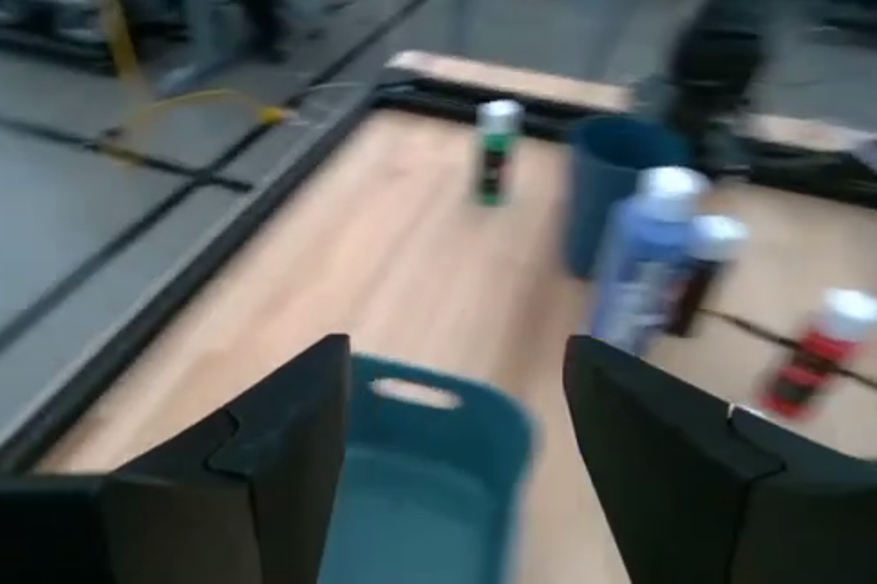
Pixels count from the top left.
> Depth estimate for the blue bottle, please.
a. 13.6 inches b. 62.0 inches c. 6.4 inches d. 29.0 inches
a.
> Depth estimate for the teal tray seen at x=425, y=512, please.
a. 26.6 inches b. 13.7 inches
b.
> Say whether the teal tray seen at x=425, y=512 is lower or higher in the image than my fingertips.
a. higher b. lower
b.
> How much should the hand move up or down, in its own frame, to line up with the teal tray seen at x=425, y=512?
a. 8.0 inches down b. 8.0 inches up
a.
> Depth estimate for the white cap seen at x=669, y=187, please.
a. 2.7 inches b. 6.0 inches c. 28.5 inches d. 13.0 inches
d.
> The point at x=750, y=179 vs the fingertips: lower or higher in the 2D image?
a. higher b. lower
a.
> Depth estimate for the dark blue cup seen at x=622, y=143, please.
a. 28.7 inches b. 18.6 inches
b.
